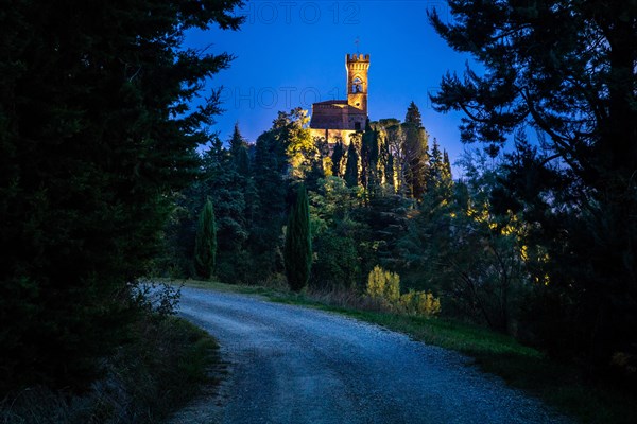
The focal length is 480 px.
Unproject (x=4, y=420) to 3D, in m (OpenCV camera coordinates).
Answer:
(-2.53, 1.68, 3.86)

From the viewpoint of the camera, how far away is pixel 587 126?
7750 millimetres

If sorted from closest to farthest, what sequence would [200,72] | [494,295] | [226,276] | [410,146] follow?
1. [200,72]
2. [494,295]
3. [226,276]
4. [410,146]

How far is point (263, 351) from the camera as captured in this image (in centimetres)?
877

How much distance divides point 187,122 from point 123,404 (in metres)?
3.56

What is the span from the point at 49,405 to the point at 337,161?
5847 cm

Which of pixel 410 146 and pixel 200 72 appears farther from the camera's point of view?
pixel 410 146

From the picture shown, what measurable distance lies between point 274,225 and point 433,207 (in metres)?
19.2

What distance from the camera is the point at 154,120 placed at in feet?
18.4

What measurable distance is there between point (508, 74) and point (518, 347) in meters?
7.26

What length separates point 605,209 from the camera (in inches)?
232

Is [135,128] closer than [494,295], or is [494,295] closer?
[135,128]

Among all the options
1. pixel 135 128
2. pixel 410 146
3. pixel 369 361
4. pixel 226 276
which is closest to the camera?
pixel 135 128

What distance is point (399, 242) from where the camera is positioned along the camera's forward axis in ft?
102

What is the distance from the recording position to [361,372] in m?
7.21

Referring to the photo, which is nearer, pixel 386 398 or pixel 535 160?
pixel 386 398

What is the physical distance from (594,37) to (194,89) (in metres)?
6.09

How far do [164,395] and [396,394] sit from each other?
2820 millimetres

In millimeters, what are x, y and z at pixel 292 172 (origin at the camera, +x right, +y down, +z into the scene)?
(-2684, -4108, 49312)

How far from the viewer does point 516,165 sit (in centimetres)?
832

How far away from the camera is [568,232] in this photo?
645cm

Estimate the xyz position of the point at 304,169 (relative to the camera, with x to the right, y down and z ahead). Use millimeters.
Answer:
(-1509, -4526, 50312)

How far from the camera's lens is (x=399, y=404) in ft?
18.5
